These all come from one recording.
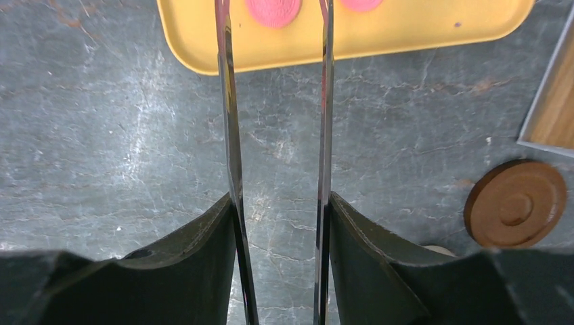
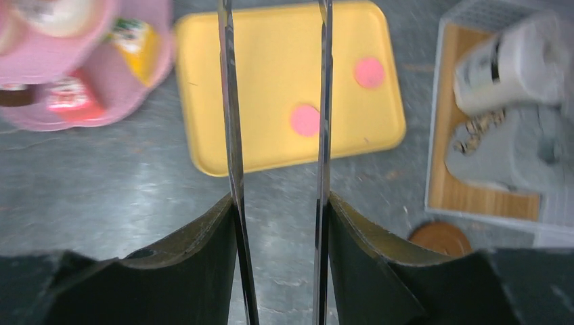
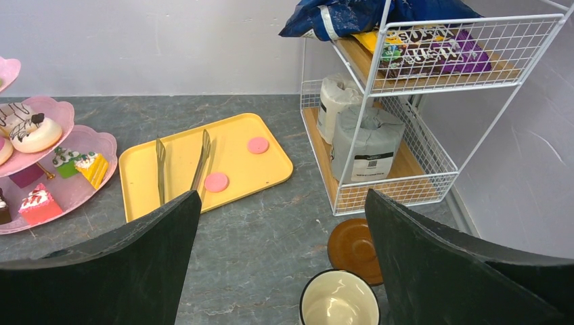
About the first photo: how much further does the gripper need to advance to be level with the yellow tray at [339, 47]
0.153 m.
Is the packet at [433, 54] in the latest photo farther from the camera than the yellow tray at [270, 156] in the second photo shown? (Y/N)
N.
